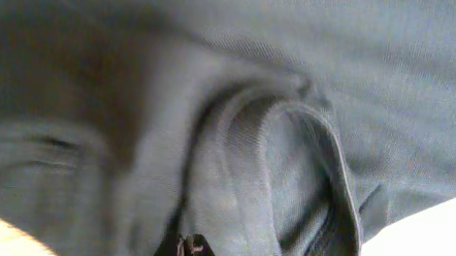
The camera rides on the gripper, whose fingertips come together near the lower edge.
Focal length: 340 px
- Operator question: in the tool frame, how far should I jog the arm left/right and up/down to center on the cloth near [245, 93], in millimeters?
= right by 24 / up by 26
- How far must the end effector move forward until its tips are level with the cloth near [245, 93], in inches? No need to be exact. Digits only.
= 2
